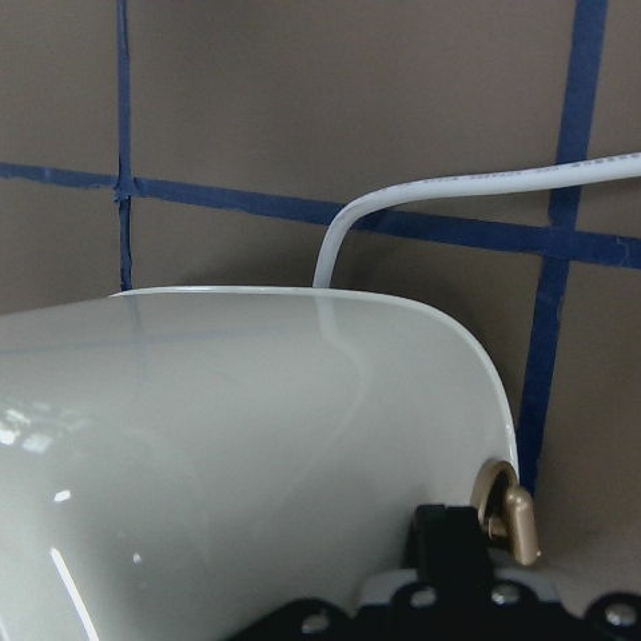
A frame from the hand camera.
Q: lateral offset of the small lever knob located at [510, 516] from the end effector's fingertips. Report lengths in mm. Right by 22 millimetres.
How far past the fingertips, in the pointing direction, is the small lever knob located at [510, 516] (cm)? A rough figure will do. 3 centimetres.
